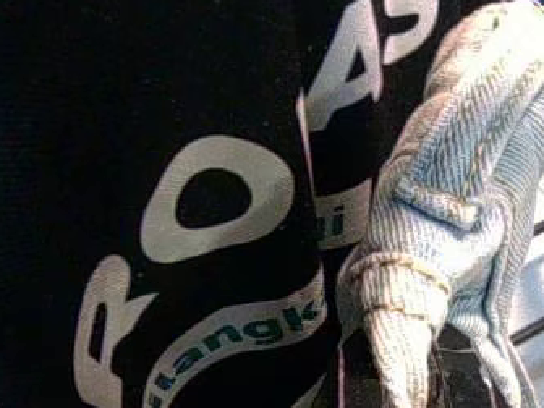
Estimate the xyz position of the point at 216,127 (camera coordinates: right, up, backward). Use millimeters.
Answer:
(-10, 15, -128)

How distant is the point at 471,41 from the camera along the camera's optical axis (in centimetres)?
10.9

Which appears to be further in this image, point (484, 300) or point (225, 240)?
point (225, 240)

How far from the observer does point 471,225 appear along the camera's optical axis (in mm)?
94

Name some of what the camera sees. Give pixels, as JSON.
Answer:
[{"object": "black shirt", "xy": [80, 272]}]

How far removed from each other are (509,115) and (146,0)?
5.9 centimetres

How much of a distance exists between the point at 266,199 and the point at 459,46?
0.193 feet

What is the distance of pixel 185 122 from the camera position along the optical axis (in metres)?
0.125

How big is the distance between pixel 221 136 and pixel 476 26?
52 mm

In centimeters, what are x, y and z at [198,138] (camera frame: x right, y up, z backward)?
(-1.3, 1.2, -12.8)

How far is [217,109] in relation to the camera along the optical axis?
0.413 ft

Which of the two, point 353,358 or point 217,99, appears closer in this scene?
point 353,358

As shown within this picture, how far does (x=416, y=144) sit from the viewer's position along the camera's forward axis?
3.90 inches

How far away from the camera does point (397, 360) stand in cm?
8.1

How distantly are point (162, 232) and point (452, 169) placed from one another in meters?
0.067

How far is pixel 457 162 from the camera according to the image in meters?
0.096

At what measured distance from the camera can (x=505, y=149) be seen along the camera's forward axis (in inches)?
3.85
